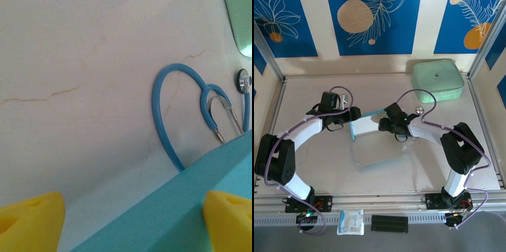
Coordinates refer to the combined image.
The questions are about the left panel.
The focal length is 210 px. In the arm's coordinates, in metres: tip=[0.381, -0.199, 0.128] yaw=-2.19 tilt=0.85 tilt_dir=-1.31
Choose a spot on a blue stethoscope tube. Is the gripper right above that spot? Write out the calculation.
Blue stethoscope tube: pixel (158, 114)
Going straight down, the gripper lands at: (61, 182)
Offset right in the image ≈ 0.110 m
Offset up in the image ≈ 0.072 m
Image right, in the arm's axes = (cos(yaw), sin(yaw)) = (cos(-2.19), sin(-2.19)) = (-0.580, -0.814)
Image up, in the arm's axes = (-sin(yaw), cos(yaw)) = (0.814, -0.580)
Move = offset right * image right + offset up * image up = 0.110 * (-0.580, -0.814) + 0.072 * (0.814, -0.580) = (-0.005, -0.131) m
New position = tip + move = (0.381, -0.199) + (-0.005, -0.131) = (0.376, -0.330) m
Distance to move = sqrt((-0.005)^2 + (-0.131)^2) = 0.131 m
Lined up (within 0.02 m)? 0.131 >= 0.02, so no
